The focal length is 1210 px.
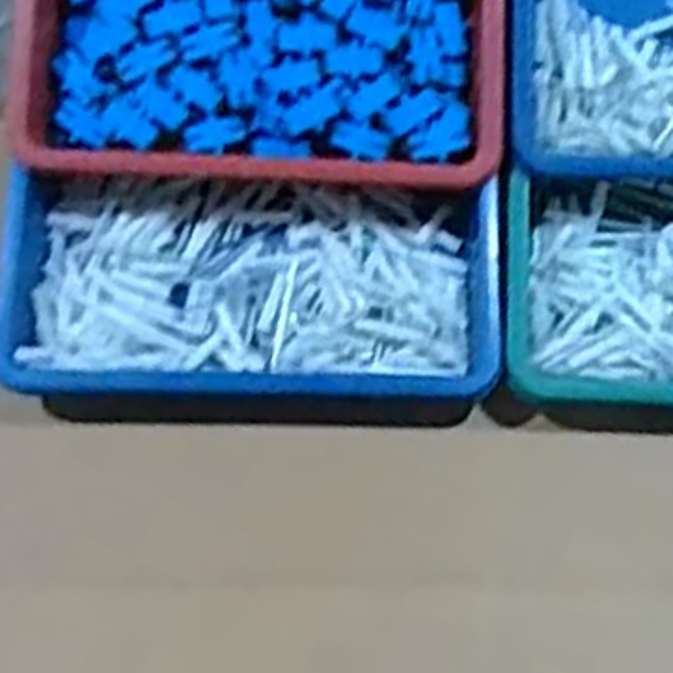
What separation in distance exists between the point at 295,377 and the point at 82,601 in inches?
5.70

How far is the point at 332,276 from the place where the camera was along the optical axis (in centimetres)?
60.3

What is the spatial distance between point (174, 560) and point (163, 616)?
0.085 feet

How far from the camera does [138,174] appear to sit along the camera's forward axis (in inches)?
23.63

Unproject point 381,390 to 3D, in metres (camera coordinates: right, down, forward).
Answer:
(0.022, 0.026, 0.587)

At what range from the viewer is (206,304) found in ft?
1.98

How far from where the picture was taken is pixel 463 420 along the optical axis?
59.2 centimetres

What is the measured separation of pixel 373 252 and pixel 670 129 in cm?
16.0

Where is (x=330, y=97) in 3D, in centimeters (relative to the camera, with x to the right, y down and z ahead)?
(-0.3, -11.8, 59.3)

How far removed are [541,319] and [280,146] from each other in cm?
15.4

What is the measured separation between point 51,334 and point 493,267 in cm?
21.5

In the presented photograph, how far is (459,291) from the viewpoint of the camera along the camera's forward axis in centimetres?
59.5

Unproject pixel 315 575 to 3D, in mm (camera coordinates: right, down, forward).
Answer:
(-9, 114, 596)

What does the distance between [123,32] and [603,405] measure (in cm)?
29.8

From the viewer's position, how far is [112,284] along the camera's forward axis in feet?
1.99

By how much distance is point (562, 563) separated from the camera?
579mm

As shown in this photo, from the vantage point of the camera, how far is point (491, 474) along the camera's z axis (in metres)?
0.59

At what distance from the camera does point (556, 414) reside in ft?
1.91
